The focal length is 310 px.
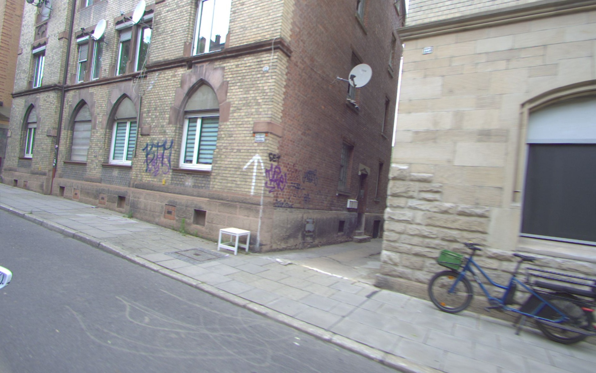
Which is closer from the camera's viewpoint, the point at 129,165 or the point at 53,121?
the point at 129,165

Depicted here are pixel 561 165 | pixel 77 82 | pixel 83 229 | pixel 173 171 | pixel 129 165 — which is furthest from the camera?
pixel 77 82

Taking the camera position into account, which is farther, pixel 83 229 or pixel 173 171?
pixel 173 171

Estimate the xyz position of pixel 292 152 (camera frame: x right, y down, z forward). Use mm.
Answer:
(-191, -1102, 8336)

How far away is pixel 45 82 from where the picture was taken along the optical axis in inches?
555

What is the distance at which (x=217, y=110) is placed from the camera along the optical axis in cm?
862

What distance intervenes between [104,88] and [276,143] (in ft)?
28.4

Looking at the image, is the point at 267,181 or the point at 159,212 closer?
the point at 267,181

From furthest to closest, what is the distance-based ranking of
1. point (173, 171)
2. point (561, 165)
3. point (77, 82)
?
point (77, 82) > point (173, 171) > point (561, 165)

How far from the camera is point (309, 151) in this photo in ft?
29.8

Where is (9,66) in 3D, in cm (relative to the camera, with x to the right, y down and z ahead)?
(-1708, -729, 1804)

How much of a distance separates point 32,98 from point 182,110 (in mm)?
10925

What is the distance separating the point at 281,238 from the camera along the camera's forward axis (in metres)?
8.09

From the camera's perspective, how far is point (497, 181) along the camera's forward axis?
16.1 ft

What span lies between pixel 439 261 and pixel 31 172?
1758 centimetres

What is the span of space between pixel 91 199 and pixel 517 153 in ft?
43.9

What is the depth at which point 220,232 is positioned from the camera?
25.8ft

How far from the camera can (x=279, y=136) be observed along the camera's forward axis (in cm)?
770

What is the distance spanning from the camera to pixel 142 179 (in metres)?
9.86

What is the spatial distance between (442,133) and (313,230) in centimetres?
513

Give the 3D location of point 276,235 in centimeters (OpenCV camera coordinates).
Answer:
(-59, 99, 786)

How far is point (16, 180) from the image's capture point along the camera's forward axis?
594 inches

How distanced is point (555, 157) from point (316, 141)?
5.94 m
